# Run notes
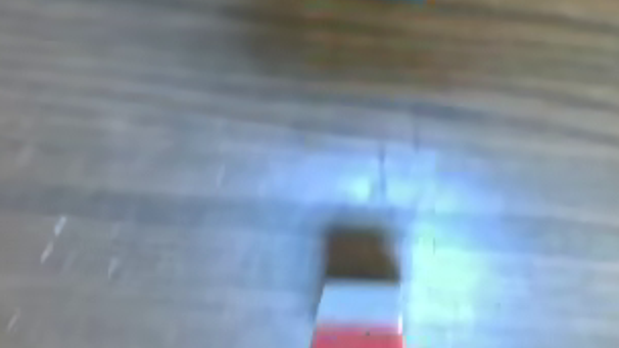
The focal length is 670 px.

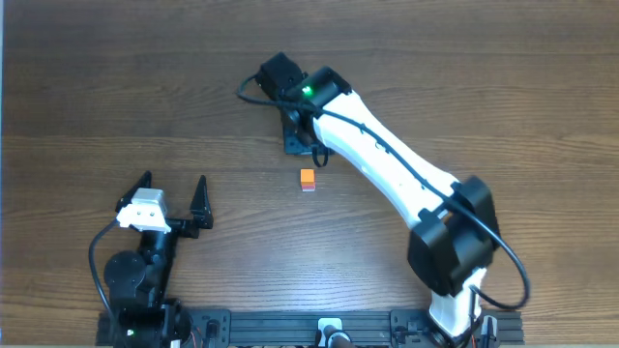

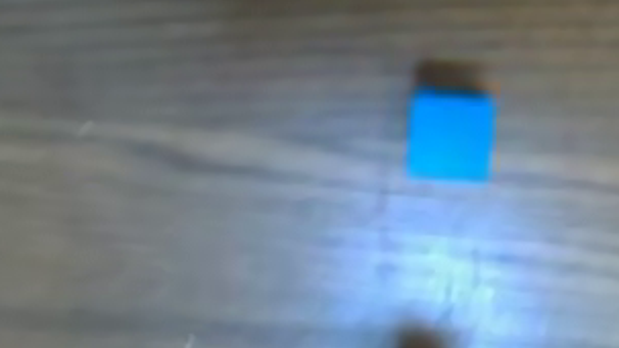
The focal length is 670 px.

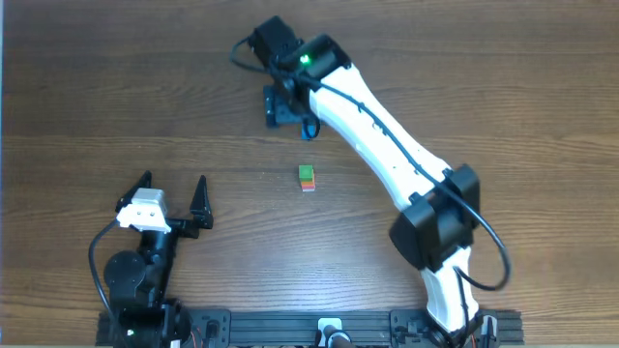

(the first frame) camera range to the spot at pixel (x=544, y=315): 21.4 centimeters
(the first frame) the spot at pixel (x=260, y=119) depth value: 20.9 centimeters
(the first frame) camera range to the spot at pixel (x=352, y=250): 21.6 centimeters
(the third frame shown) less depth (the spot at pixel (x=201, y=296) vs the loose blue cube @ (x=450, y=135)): the loose blue cube @ (x=450, y=135)
